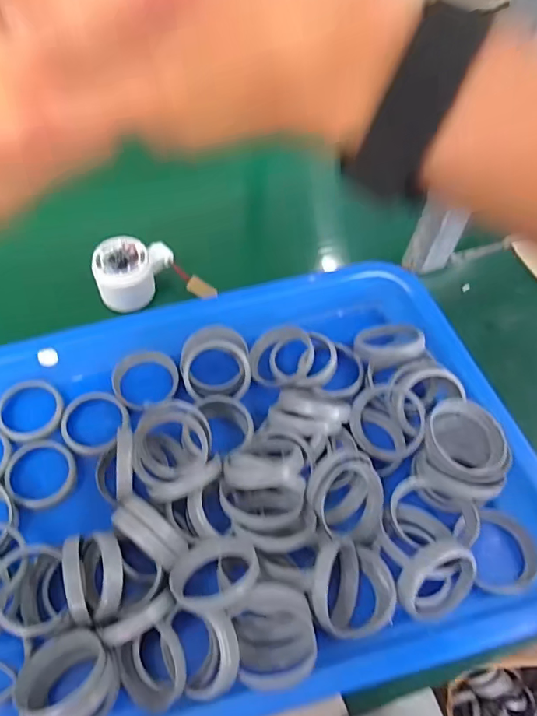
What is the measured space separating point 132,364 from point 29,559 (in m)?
0.189

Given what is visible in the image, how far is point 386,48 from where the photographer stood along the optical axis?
173mm

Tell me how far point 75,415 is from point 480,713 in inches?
30.28

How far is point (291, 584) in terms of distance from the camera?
307 millimetres

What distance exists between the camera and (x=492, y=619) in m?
0.330

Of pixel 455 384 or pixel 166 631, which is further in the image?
pixel 455 384

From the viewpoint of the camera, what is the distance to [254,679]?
0.278 metres

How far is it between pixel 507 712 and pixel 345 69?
909mm

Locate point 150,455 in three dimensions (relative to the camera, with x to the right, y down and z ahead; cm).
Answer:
(-9.6, 8.0, 37.4)

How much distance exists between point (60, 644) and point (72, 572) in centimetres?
6.5

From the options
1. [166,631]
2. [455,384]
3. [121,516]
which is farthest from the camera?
[455,384]

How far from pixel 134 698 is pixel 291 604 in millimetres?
120

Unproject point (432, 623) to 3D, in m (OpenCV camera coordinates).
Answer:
(0.108, 0.181, 0.329)

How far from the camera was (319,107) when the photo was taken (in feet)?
0.591

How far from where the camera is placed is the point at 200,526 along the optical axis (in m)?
0.329

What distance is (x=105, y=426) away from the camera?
0.398 metres

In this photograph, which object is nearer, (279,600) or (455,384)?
(279,600)

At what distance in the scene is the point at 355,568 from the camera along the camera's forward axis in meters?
0.347

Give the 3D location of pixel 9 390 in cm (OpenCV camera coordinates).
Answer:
(-23.2, 3.0, 40.4)

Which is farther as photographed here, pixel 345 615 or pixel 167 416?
pixel 167 416

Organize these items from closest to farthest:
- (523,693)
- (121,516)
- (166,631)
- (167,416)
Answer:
(166,631) → (121,516) → (167,416) → (523,693)

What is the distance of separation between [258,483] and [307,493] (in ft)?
0.121

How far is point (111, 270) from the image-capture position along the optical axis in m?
0.473
